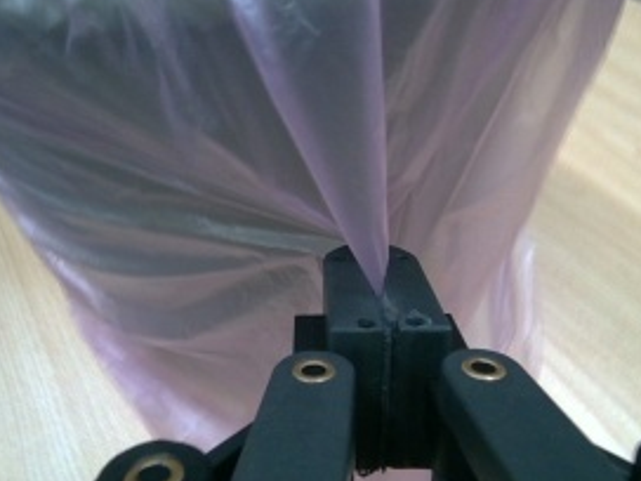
Q1. What depth does the camera see point <338, 390> at? Reply in plain English.
A1. Roughly 7 cm.

Q2. Tell me whether point <536, 404> is closer to the camera than point <119, 409>. Write 1 for yes and 0 for no.
A2. 1

Q3. How far away from the viewer does point <481, 326> sit? Reply in plain English.
A3. Maybe 25 cm.

Q4. Guess how far point <576, 208> is from the lens. Reply in plain English.
A4. Roughly 30 cm.

